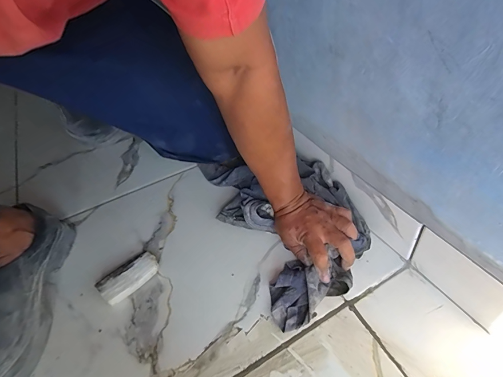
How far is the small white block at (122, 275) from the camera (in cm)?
48.5
